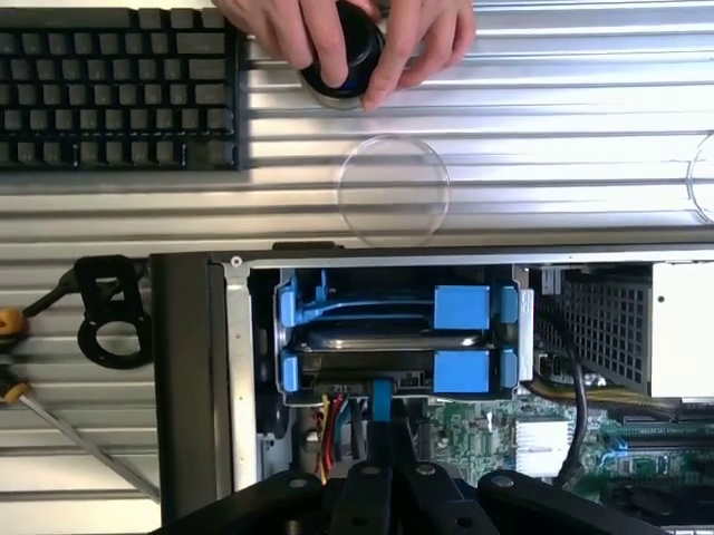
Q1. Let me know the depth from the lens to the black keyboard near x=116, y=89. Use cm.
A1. 33.3 centimetres

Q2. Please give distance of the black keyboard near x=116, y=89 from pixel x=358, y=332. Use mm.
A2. 274 millimetres

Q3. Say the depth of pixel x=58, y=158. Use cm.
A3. 33.1 centimetres

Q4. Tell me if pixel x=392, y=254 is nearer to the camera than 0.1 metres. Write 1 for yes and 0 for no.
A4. 0

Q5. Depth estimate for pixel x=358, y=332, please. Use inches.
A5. 8.8 inches

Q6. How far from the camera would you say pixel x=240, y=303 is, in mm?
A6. 196 millimetres

